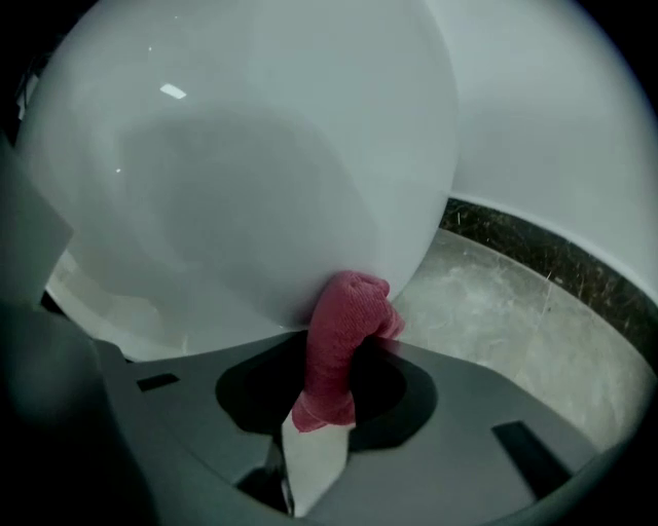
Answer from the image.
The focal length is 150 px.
So which is further, the surface at (423, 317) or the red cloth at pixel (343, 335)? Tell me briefly.
The surface at (423, 317).
What distance separates the surface at (316, 341) from the camera? Answer in a sentence.
Its depth is about 9 cm.
What is the Euclidean distance between the surface at (316, 341) and the red cloth at pixel (343, 335)? Tell me briefly.
approx 2 cm
